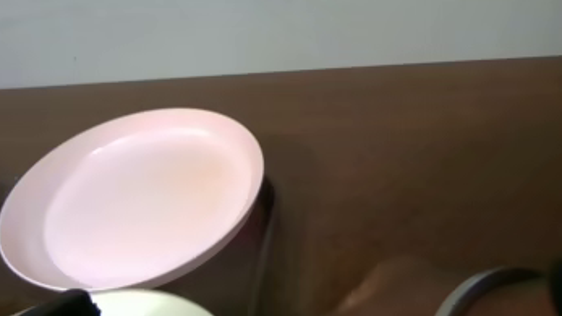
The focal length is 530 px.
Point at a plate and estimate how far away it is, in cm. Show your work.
Pixel: (130, 206)
Edges: (4, 205), (256, 194)
Span in the image = √((256 - 4)² + (205 - 194)²) = 252 px
Physical span ≈ 18.0 cm
Distance from the camera = focal length · physical span / span in the image = 530 · 18.0 / 252 = 37.9 cm
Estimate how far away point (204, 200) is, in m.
0.394
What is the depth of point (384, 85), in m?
0.569
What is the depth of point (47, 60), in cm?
62.3
